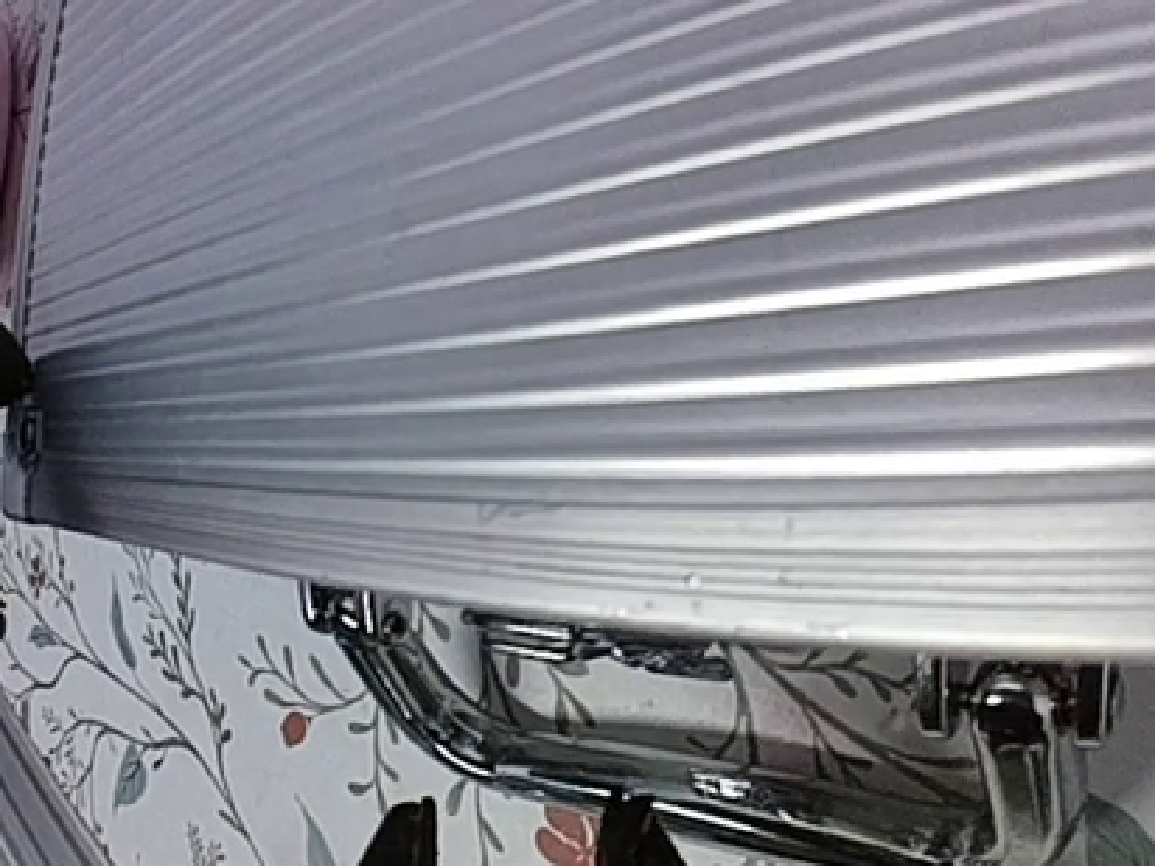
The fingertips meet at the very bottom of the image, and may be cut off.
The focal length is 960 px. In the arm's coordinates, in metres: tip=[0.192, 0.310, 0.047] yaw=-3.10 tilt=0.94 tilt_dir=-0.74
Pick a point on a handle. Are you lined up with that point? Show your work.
Handle: at (724, 763)
Going straight down, the gripper lands at: (689, 772)
Gap right in the image ≈ 0.003 m
Gap up in the image ≈ 0.001 m
Image right, in the arm's axes = (cos(yaw), sin(yaw)) = (cos(-3.10), sin(-3.10)) = (-0.999, -0.042)
Image up, in the arm's axes = (-sin(yaw), cos(yaw)) = (0.042, -0.999)
Move = gap right * image right + gap up * image up = 0.003 * (-0.999, -0.042) + 0.001 * (0.042, -0.999) = (-0.003, -0.001) m
Target = tip + move = (0.192, 0.310) + (-0.003, -0.001) = (0.189, 0.309) m
Distance to move = sqrt((-0.003)^2 + (-0.001)^2) = 0.003 m
Lined up (within 0.02 m)? 0.003 < 0.02, so yes
